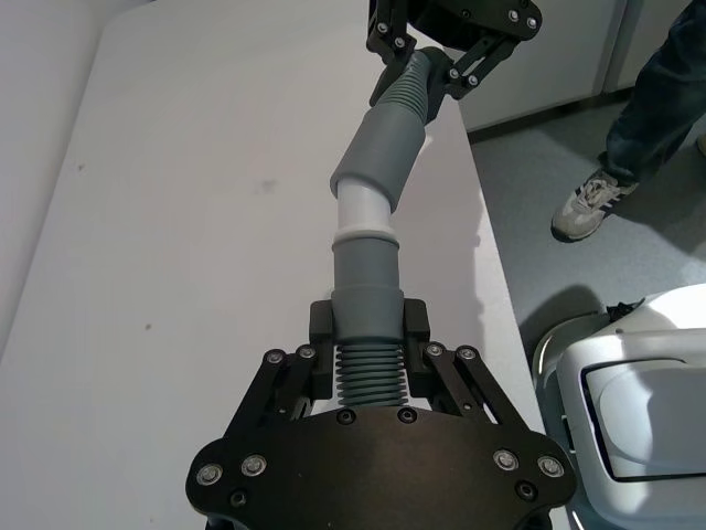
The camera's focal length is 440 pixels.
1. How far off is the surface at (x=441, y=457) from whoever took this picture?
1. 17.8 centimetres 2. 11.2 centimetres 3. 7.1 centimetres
2
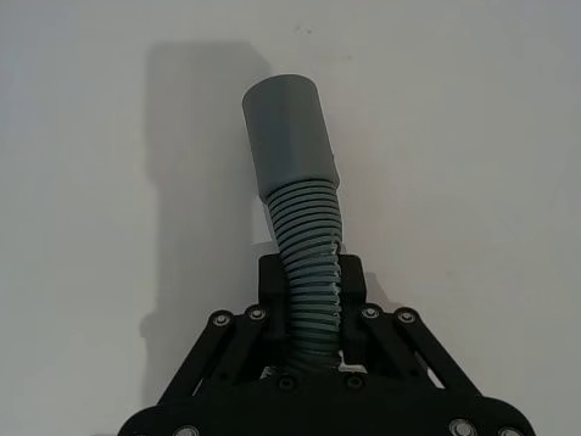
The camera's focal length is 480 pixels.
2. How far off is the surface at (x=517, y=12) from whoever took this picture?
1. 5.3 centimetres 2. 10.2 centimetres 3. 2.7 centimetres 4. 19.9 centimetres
4
